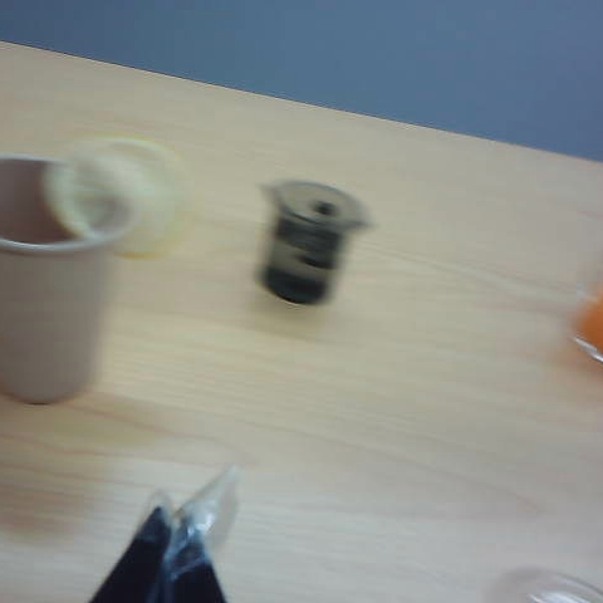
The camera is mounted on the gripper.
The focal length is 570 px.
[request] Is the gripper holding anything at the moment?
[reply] No, nothing
[request] What's the distance between the gripper's fingertips and the beige cup at pixel [33, 283]?
[reply] 6 in
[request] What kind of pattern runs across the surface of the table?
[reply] Faint wood grain
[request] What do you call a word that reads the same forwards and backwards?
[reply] A palindrome
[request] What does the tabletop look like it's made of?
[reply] It looks like pale wood or a wood-effect laminate.
